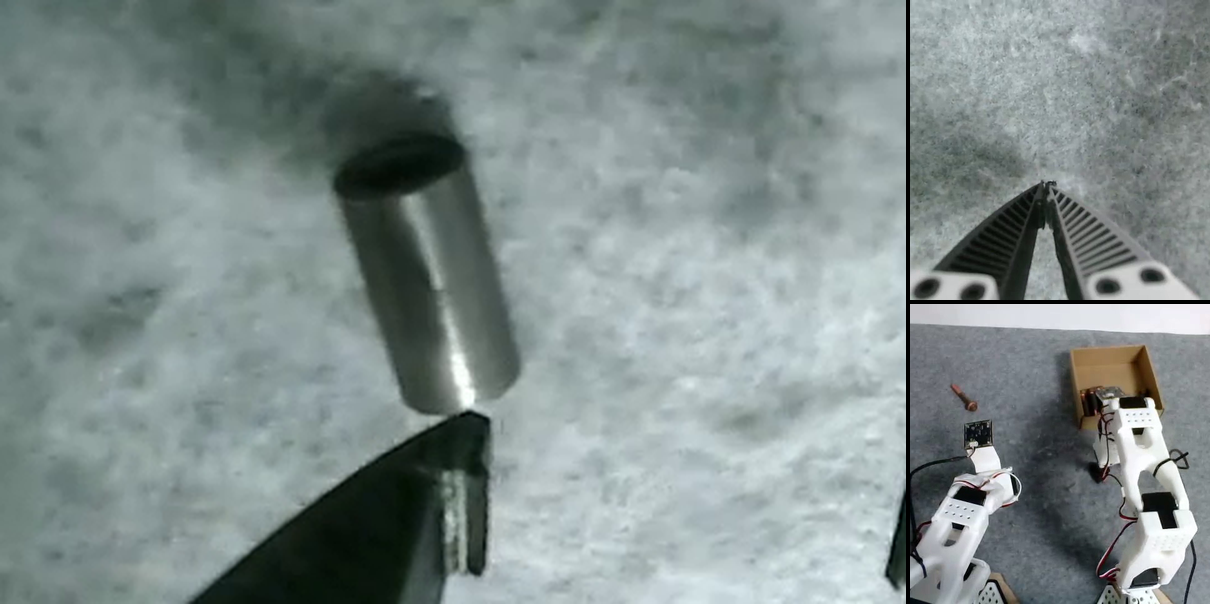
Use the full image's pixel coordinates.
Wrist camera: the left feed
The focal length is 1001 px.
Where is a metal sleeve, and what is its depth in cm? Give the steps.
Pixel: (426, 266)
Endpoints: (369, 291), (494, 251)
Size in pixels = √((494 - 369)² + (291 - 251)²) = 131 px
Physical size ≈ 1.8 cm
Distance from the camera = focal length · physical size / size in pixels = 1001 · 1.8 / 131 = 13.8 cm
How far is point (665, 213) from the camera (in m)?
0.136
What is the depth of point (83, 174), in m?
0.137
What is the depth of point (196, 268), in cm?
14.4
